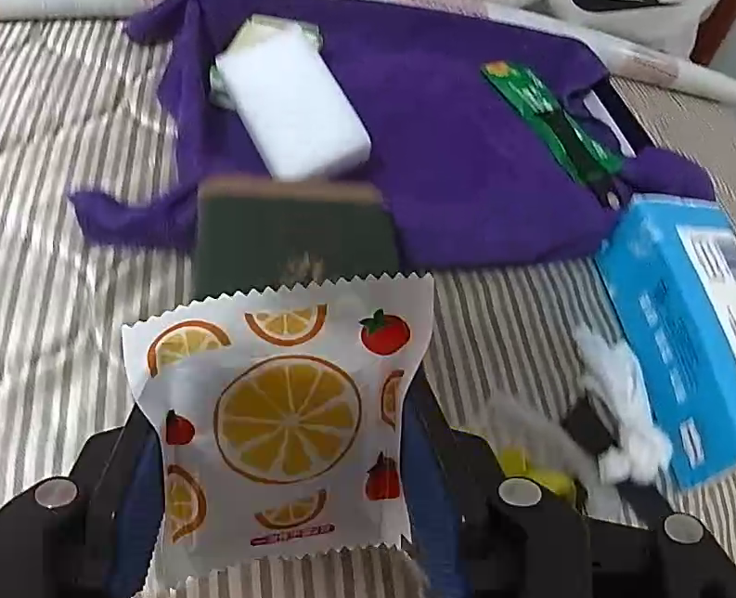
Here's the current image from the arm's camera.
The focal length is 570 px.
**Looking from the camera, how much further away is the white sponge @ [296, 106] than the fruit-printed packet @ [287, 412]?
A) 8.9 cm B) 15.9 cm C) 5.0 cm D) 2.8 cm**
B)

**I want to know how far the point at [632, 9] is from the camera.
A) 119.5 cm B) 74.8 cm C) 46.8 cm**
C)

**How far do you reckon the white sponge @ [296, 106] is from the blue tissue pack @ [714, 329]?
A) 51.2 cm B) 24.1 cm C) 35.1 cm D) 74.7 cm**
B)

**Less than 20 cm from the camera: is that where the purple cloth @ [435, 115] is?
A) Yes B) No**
B)

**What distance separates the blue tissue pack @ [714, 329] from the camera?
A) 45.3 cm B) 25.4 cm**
B)

